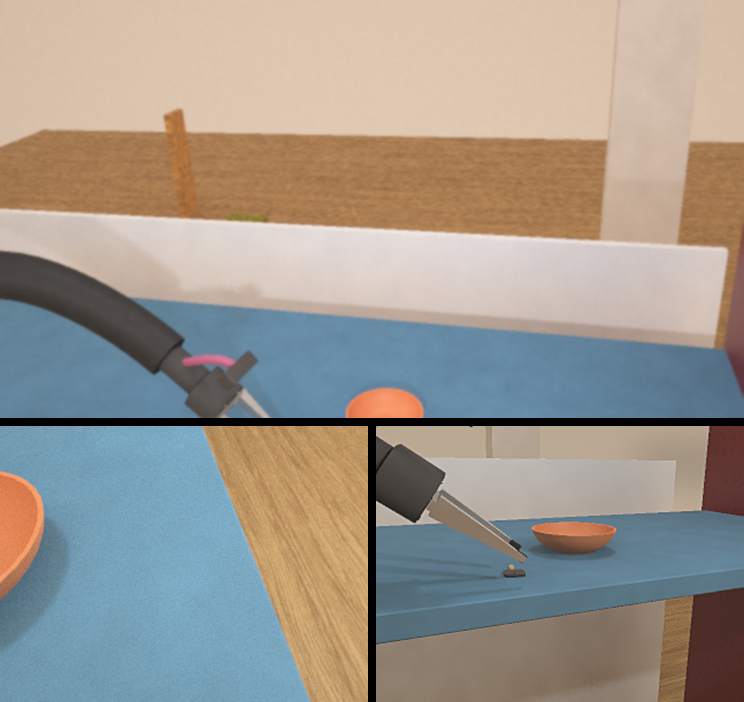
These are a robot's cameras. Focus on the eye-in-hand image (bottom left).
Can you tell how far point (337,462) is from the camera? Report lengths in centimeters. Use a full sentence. The range from the camera to point (337,462) is 150.4 cm.
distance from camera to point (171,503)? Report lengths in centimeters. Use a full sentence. The range from the camera to point (171,503) is 27.1 cm.
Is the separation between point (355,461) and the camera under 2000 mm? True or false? True.
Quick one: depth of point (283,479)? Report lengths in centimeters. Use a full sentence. Relative to the camera, point (283,479) sits at a depth of 147.4 cm.
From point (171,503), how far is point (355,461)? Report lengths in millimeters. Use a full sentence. The distance of point (171,503) from point (355,461) is about 1476 mm.
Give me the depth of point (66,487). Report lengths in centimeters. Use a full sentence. The range from the camera to point (66,487) is 29.7 cm.
